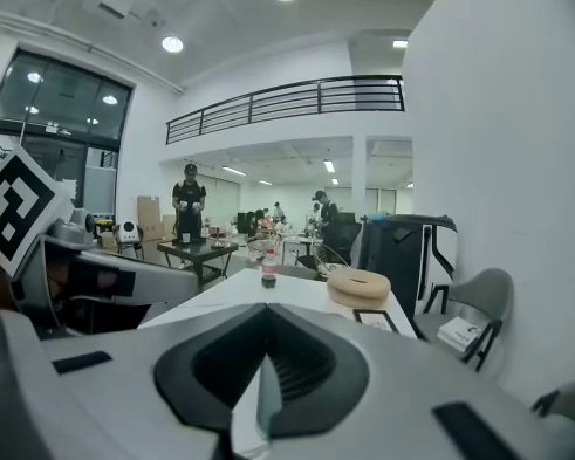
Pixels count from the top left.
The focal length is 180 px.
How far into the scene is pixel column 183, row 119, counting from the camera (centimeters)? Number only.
412.7

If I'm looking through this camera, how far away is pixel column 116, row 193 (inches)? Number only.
135.3

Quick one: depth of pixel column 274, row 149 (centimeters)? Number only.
374.3

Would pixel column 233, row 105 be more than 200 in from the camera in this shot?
No

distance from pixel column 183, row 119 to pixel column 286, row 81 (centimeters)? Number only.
324.9

